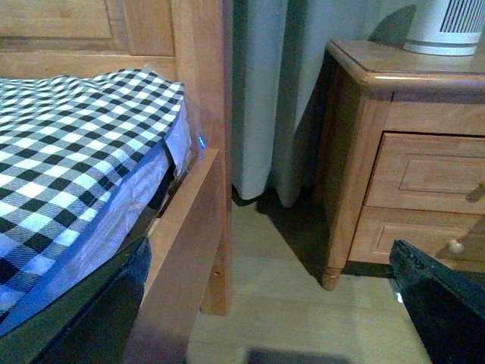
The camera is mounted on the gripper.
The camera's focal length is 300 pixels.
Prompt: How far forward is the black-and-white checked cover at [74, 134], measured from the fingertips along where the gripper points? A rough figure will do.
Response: approximately 6in

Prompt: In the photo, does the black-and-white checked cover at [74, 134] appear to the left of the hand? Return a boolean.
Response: true

